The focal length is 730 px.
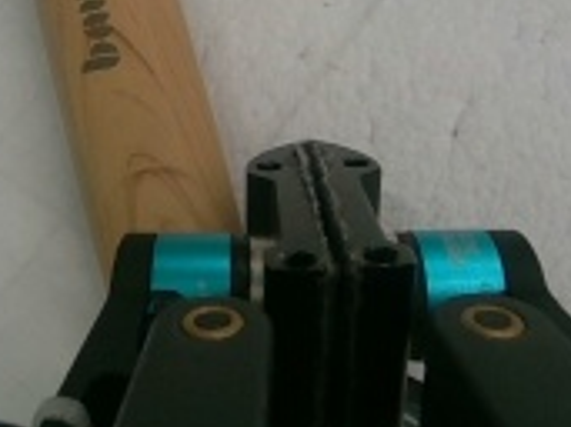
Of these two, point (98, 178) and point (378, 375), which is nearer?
point (378, 375)

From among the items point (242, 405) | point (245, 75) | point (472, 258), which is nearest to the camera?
point (242, 405)

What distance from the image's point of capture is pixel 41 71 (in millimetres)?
126

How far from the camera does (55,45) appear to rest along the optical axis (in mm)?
117

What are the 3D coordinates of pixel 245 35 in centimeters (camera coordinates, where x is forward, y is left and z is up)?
(12.8, 0.7, 3.2)

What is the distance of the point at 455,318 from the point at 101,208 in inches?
2.14

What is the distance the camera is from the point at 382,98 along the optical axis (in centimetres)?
12.3

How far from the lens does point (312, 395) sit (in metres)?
0.08

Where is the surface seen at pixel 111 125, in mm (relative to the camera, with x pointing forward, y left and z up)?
(110, 27, 14)

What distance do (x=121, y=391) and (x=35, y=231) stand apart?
0.05 m

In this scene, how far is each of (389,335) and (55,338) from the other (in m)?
0.06

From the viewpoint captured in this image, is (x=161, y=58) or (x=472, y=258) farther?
(x=161, y=58)

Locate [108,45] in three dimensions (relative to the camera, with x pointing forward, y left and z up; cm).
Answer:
(11.4, 2.9, 2.7)

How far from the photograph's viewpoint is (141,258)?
82mm

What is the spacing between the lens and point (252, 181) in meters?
0.09

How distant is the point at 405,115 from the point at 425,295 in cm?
5.0

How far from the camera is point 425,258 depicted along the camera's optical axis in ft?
0.27

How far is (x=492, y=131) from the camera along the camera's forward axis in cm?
12.1

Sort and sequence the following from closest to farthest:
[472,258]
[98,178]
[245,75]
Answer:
[472,258] → [98,178] → [245,75]

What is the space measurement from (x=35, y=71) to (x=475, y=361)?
0.310 feet

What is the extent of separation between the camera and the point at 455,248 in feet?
0.27

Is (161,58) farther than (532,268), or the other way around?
(161,58)
